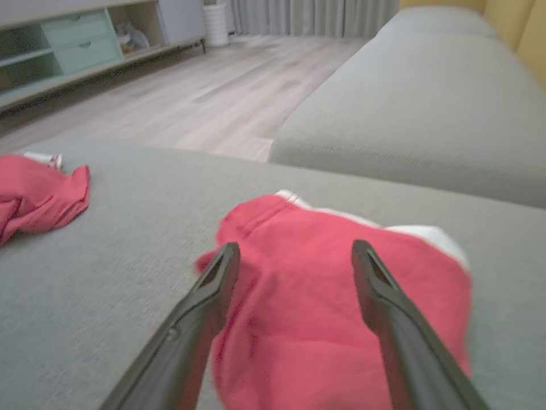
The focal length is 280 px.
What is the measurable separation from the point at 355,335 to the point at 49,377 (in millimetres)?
194

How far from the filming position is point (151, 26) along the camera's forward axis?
239.7 cm

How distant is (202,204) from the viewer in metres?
0.303

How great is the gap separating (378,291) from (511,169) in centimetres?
45.2

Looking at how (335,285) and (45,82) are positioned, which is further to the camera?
(45,82)

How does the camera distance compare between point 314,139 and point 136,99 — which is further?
point 136,99

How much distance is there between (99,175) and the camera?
38.3 centimetres

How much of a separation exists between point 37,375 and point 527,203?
0.577 meters

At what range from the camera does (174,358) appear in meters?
0.063

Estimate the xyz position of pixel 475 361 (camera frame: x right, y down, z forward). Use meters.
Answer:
(0.122, 0.094, 0.152)

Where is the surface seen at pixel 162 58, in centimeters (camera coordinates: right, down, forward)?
(-104.9, -139.9, 285.0)

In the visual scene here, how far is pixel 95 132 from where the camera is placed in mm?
1538

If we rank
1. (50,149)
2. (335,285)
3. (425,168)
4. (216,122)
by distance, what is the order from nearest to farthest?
1. (335,285)
2. (425,168)
3. (50,149)
4. (216,122)

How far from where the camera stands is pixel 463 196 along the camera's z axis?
0.304 m

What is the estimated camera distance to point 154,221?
0.285 meters

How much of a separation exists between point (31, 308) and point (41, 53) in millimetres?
2143

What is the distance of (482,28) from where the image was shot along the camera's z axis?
1252 millimetres

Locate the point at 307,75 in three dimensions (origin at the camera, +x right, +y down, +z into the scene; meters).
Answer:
(0.251, -0.915, 2.050)

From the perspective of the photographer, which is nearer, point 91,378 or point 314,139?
point 91,378

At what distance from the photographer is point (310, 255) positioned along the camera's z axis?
0.169 m

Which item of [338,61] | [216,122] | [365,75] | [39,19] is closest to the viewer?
[365,75]

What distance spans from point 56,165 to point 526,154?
0.657m

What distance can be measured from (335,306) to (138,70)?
2.922 metres
